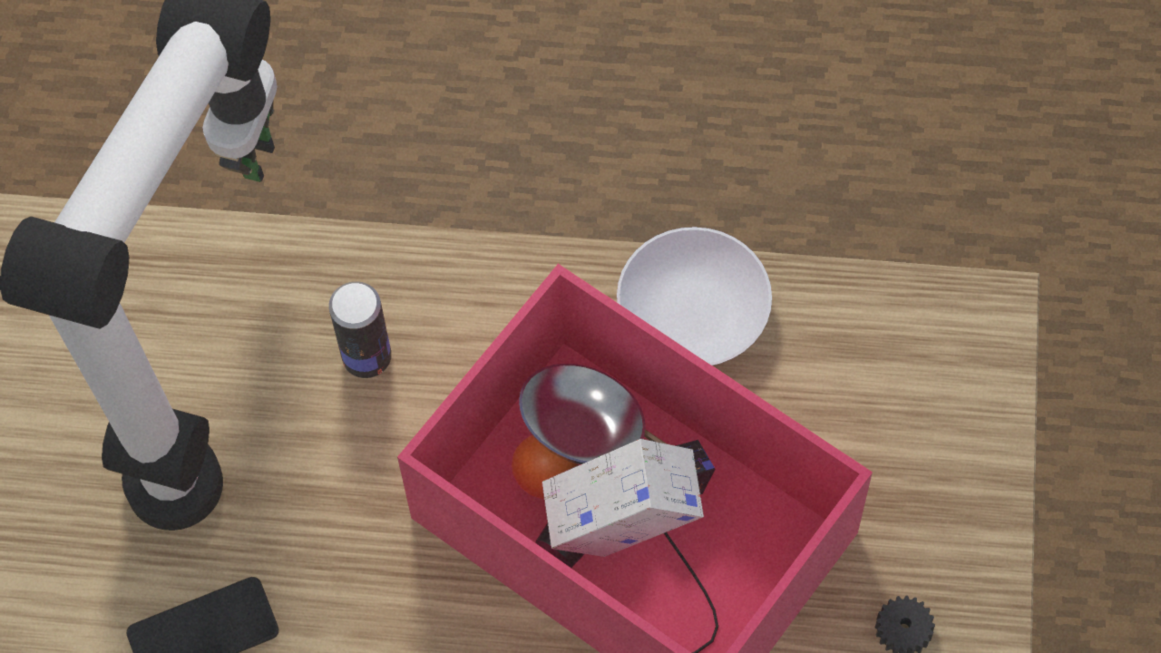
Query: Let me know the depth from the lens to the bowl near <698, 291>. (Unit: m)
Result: about 2.67 m
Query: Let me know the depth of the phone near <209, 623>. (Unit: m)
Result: about 2.52 m
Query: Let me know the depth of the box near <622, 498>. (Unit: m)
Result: about 2.34 m
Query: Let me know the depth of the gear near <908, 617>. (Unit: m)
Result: about 2.50 m
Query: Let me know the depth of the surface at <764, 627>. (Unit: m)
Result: about 2.38 m
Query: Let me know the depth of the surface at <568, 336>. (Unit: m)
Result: about 2.62 m
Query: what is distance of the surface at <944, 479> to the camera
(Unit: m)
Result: about 2.58 m
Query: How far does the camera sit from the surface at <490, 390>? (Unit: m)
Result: about 2.52 m
